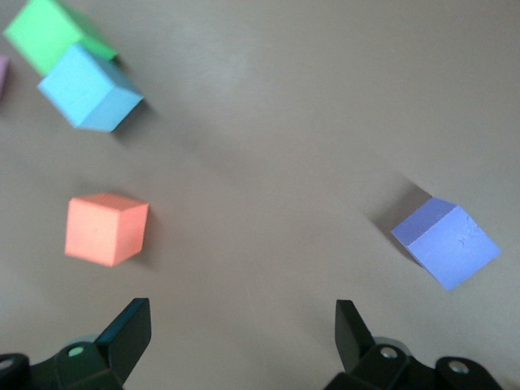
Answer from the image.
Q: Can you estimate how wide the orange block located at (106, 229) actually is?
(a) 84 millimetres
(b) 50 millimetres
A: (a) 84 millimetres
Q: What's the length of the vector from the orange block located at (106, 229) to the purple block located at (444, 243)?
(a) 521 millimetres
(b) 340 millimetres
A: (b) 340 millimetres
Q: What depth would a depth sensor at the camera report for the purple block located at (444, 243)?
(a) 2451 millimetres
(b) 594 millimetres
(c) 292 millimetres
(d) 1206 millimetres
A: (c) 292 millimetres
